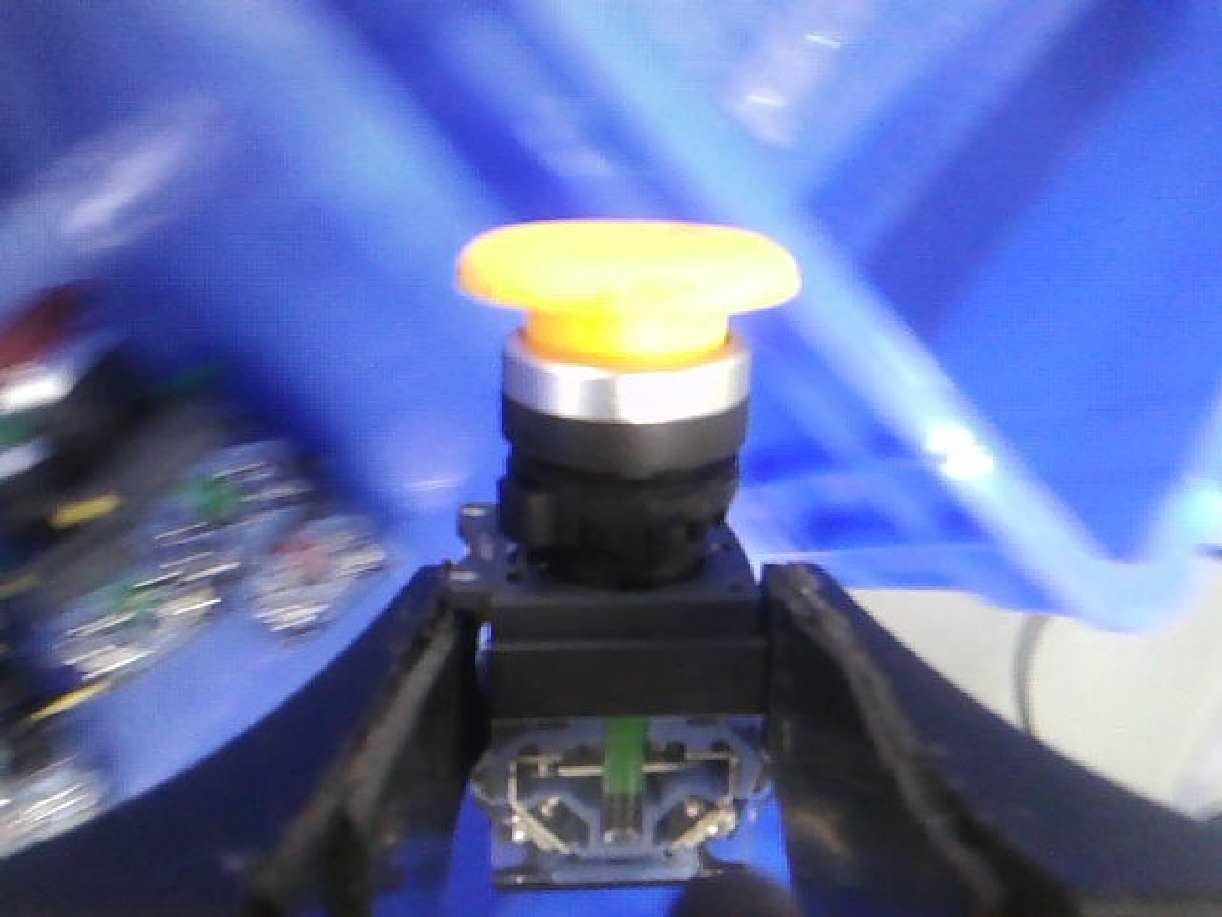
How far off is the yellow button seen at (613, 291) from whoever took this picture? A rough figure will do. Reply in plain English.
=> The distance between the lens and the yellow button seen at (613, 291) is 9 cm.
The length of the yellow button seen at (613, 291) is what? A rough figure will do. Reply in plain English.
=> A ruler laid along the yellow button seen at (613, 291) would read about 3 cm.
